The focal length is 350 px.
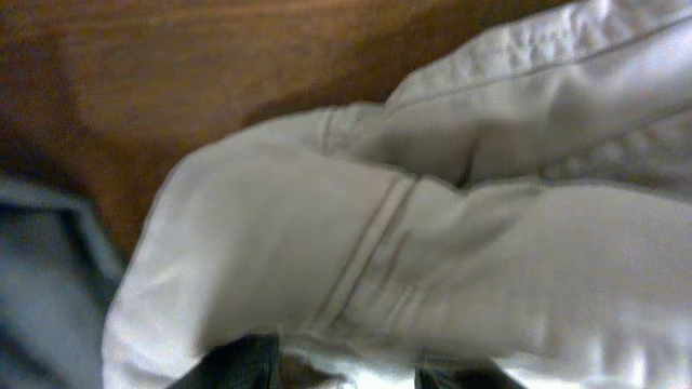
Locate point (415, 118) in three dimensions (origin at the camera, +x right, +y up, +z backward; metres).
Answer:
(0.020, 0.023, -0.102)

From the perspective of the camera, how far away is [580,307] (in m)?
0.08

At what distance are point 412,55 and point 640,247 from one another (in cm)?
7.8

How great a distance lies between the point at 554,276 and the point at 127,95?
0.14 m

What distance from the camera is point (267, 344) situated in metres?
0.08

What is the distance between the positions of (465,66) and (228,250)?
85 mm

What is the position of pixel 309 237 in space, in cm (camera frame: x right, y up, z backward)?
(-1.0, -1.1, -9.6)

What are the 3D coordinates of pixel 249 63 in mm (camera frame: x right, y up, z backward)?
(-31, 42, -112)

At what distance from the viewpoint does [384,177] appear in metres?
0.10

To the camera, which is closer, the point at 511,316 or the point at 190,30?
the point at 511,316

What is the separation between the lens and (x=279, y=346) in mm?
95

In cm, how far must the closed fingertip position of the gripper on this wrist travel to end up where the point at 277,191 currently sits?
4.0

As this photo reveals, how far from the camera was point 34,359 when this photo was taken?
0.12 meters

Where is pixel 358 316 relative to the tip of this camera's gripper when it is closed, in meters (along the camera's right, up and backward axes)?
(0.004, 0.003, 0.005)

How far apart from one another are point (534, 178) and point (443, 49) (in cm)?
4.7

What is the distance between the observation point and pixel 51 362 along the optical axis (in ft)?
0.40

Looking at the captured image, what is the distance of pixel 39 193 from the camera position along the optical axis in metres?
0.12

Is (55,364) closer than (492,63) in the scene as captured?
No

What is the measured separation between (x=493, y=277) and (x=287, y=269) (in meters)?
0.05

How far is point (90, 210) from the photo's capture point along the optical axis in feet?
0.44

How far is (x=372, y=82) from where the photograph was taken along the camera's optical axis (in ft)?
0.35

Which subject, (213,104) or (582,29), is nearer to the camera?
(582,29)

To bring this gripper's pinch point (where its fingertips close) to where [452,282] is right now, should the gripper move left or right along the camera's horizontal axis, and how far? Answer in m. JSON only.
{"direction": "right", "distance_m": 0.028}

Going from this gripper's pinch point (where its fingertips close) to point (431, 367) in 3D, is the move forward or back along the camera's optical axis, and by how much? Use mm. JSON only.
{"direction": "back", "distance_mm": 22}

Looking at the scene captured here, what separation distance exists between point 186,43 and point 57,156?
73 mm
